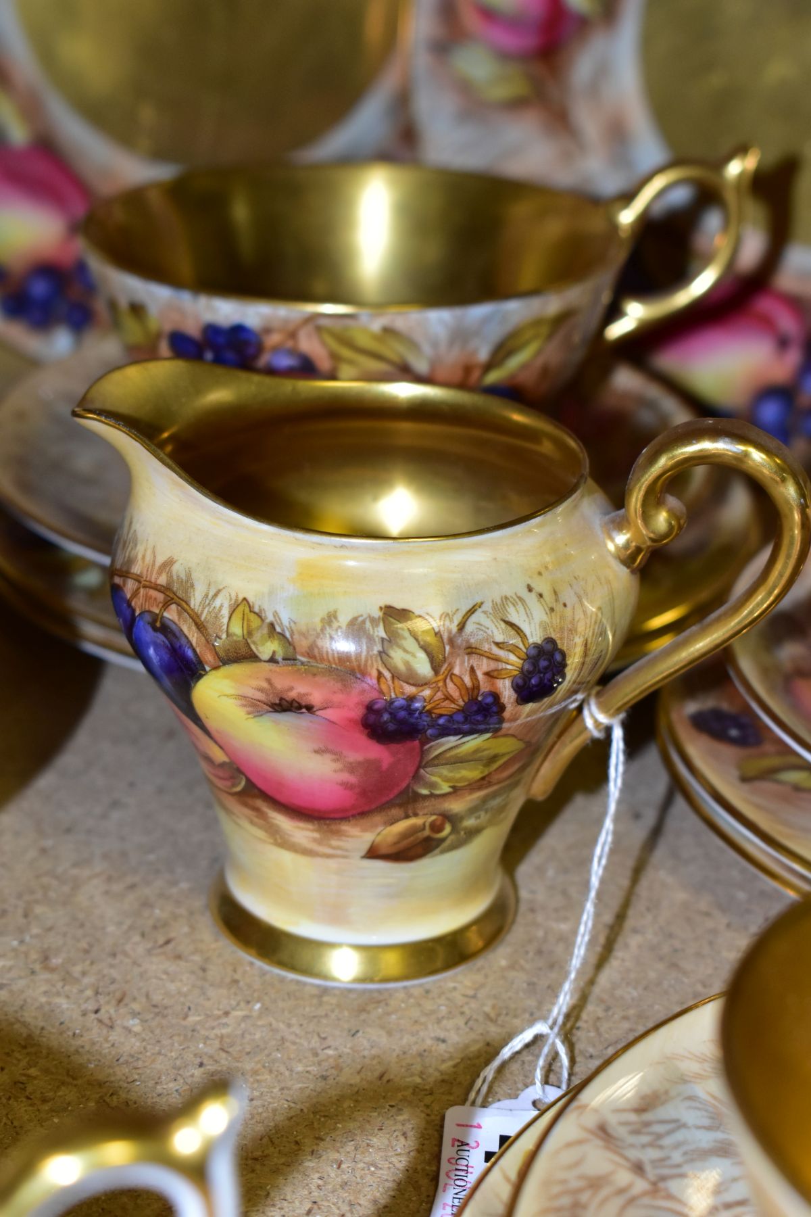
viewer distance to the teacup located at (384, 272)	39 centimeters.
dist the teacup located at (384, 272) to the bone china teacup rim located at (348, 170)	2 centimeters.
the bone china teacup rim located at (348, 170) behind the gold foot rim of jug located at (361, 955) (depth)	9 centimeters.
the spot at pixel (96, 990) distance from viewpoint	29 centimeters.
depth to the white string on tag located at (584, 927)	29 centimeters.
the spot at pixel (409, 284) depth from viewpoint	39 centimeters.
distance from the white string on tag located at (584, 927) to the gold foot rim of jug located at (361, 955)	3 centimeters.
